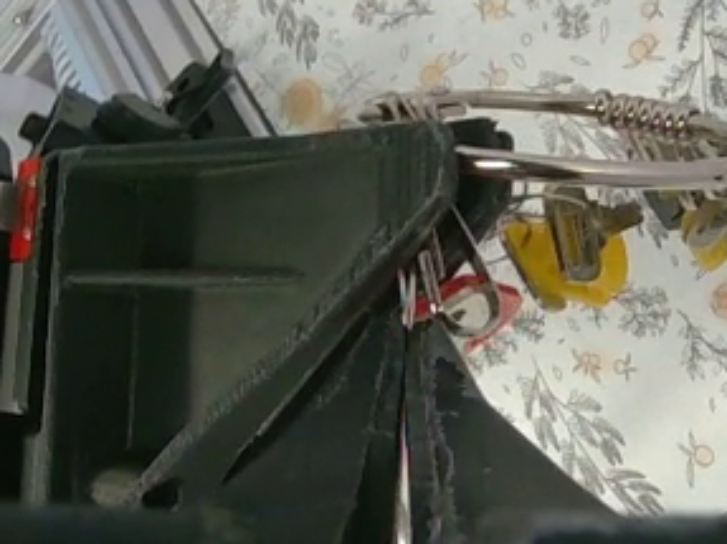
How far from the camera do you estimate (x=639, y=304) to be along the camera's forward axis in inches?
17.22

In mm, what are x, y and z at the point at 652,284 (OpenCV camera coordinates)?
(128, 6, 435)

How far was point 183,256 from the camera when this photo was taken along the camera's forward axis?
7.44 inches

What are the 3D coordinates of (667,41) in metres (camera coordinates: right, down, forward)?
(0.140, -0.106, 0.446)

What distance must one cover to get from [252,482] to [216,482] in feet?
0.31

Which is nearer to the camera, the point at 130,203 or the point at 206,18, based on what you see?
the point at 130,203

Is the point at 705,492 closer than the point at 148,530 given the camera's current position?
No

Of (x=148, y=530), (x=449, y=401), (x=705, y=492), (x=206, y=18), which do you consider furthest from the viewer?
(x=206, y=18)

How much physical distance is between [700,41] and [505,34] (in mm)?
103

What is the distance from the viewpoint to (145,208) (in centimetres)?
19.4

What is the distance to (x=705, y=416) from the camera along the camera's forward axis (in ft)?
1.36

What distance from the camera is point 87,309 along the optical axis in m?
0.19

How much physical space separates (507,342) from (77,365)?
0.31 meters

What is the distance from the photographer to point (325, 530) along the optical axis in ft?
0.24

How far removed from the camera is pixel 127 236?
0.634 feet

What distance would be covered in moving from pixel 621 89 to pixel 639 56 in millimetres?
17

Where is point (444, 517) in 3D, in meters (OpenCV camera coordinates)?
(0.006, 0.019, 0.076)

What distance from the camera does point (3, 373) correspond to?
19.3cm

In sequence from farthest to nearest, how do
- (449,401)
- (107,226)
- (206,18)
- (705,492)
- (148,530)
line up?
(206,18), (705,492), (107,226), (449,401), (148,530)

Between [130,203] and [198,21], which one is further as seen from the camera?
[198,21]

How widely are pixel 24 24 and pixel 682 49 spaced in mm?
513

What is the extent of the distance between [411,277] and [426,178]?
18 mm

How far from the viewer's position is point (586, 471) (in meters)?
0.44
